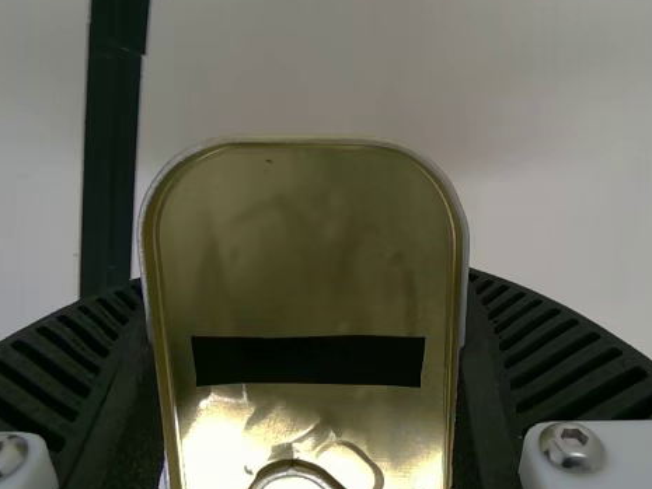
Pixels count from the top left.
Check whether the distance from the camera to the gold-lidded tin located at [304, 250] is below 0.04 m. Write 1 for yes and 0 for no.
0
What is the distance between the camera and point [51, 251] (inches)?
approx. 7.7 in
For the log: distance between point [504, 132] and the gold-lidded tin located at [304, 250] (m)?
approx. 0.119 m
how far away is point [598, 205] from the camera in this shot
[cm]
approx. 18.7 cm
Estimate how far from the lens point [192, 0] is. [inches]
approx. 7.3 in
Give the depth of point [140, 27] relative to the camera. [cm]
approx. 18.6 cm
